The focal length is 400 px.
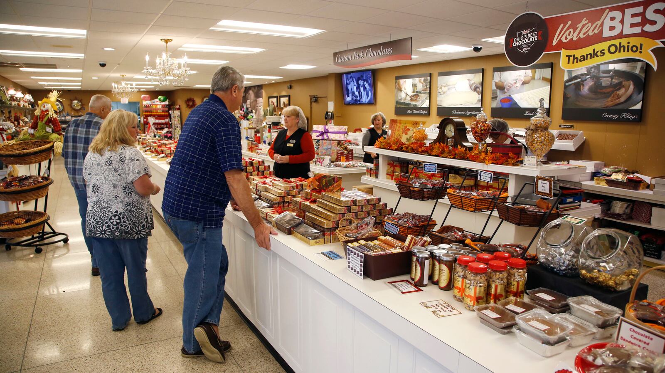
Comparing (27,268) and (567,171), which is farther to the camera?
(27,268)

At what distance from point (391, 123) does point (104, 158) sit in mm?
3108

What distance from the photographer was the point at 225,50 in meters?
8.84

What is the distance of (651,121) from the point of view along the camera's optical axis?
5.93m

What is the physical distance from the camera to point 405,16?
5629 millimetres

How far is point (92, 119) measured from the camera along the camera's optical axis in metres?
4.21

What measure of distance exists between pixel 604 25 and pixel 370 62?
11.6 ft

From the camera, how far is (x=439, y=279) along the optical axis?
76.9 inches

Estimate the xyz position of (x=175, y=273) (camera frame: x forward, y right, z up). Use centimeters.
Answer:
(458, -179, -100)

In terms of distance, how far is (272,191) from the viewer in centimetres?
339

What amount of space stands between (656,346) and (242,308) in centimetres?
297

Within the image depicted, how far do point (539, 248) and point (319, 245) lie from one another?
1.28 m

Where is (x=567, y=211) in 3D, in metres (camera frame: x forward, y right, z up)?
(3.39, 1.99, -0.21)

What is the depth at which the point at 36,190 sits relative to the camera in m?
5.06

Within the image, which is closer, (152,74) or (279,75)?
(152,74)

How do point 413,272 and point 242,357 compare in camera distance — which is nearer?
point 413,272

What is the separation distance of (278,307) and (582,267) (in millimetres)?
1889

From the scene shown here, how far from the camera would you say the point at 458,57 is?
902cm

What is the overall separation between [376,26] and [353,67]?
768 mm

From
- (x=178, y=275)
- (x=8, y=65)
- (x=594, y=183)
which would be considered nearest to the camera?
(x=178, y=275)

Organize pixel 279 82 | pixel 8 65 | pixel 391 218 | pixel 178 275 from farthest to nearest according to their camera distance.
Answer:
pixel 279 82, pixel 8 65, pixel 178 275, pixel 391 218

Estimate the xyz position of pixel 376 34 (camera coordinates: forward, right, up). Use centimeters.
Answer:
(696, 77, 263)

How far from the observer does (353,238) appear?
7.68 feet
